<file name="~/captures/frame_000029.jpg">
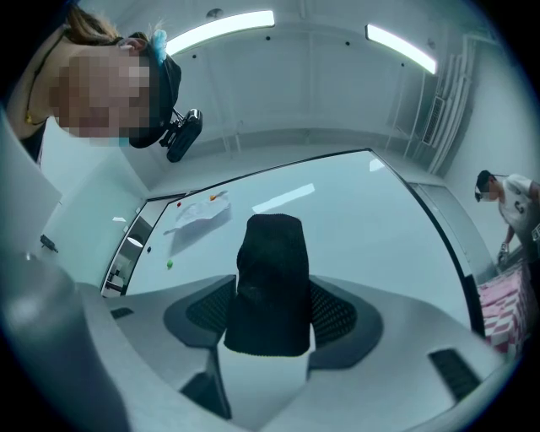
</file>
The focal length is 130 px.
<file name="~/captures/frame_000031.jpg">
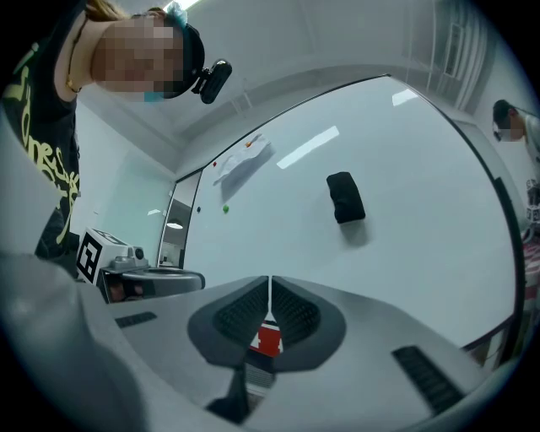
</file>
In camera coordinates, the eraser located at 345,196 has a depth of 0.229m.
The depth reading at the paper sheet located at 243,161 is 0.470m.
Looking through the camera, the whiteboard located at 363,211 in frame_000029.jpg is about 0.290m away.
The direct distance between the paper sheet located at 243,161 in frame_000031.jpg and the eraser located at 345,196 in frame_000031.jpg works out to 0.387m.
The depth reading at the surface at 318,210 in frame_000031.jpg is 0.287m.
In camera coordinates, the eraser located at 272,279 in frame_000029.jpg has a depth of 0.092m.
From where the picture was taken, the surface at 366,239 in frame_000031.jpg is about 0.210m away.
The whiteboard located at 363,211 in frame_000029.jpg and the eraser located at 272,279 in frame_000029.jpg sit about 0.321m from each other.
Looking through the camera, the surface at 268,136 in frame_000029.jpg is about 1.963m away.
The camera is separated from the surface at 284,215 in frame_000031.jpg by 0.336m.
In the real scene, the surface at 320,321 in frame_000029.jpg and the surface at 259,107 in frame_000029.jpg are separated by 2.331m, point to point.
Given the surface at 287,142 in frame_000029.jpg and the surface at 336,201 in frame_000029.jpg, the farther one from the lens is the surface at 287,142 in frame_000029.jpg.
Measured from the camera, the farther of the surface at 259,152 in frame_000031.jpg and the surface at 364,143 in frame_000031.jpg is the surface at 259,152 in frame_000031.jpg.
